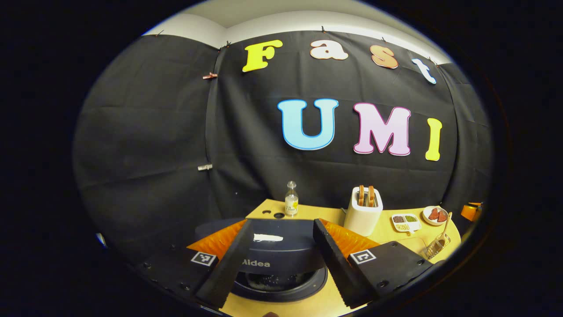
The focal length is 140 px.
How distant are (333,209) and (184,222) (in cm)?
94.0

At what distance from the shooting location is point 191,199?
0.756m

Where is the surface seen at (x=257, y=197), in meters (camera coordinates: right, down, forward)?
(-0.158, 0.289, 0.920)

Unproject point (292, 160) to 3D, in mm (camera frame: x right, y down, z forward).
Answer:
(63, 5, 797)

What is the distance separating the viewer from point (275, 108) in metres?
0.777

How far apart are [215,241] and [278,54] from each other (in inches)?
42.56

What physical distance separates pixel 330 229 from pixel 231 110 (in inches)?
37.11

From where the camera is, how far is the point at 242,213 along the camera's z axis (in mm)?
990

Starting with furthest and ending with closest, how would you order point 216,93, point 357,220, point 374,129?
point 216,93 → point 374,129 → point 357,220

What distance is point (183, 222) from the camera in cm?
65.5

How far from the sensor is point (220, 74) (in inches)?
32.48

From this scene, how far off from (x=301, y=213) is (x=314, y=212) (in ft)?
0.228

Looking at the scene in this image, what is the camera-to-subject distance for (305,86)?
0.699 meters

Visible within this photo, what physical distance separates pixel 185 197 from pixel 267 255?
2.830 ft

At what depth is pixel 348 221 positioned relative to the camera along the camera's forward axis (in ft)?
1.514

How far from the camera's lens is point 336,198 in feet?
2.513

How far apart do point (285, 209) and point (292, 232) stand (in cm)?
58.3

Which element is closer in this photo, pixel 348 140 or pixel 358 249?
pixel 358 249

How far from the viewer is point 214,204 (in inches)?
37.27

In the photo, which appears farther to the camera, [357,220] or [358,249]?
[357,220]

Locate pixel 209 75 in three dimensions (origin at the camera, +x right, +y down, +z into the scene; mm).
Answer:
(-537, -713, 772)

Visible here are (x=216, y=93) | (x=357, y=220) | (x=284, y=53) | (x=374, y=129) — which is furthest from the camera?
(x=216, y=93)

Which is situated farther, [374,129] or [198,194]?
[198,194]
